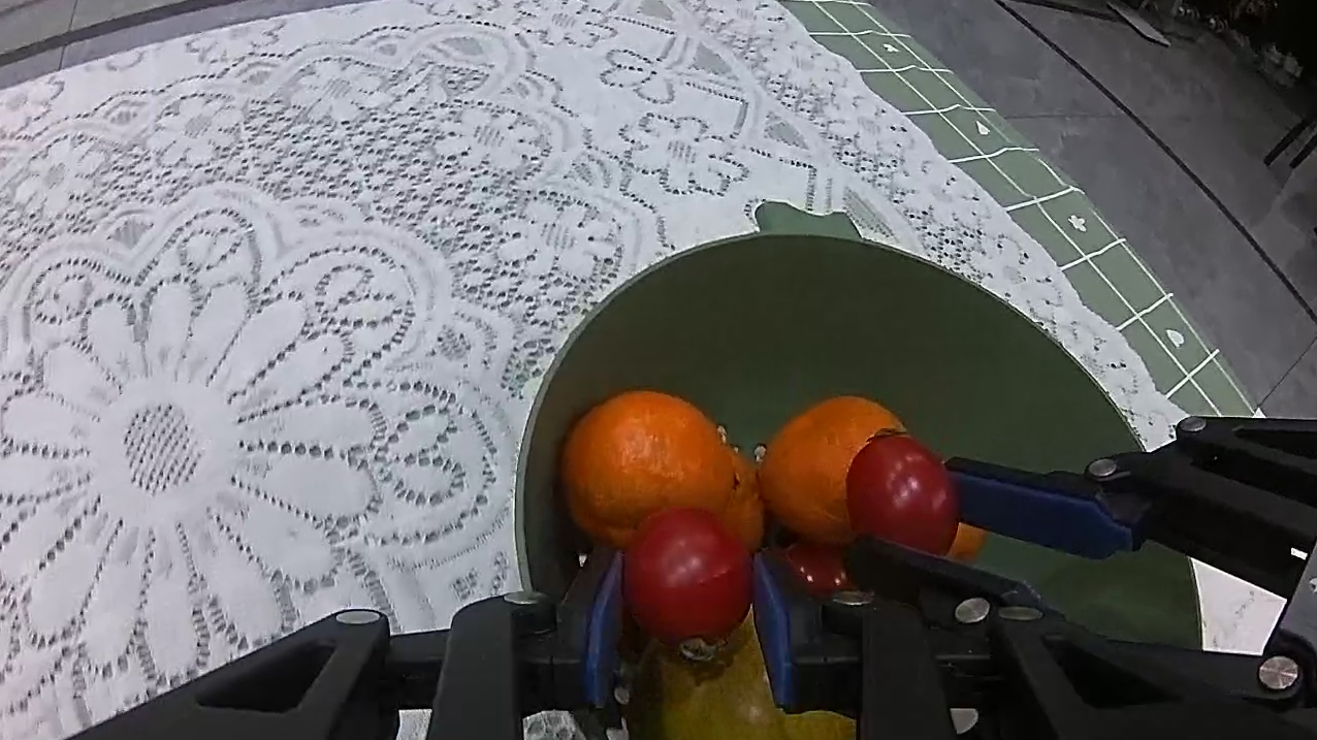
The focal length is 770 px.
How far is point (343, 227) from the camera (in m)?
0.293
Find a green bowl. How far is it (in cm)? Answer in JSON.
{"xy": [764, 326], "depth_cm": 24.5}
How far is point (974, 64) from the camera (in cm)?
164.4
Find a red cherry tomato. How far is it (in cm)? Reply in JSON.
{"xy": [901, 494], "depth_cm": 18.0}
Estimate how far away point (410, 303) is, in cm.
27.9
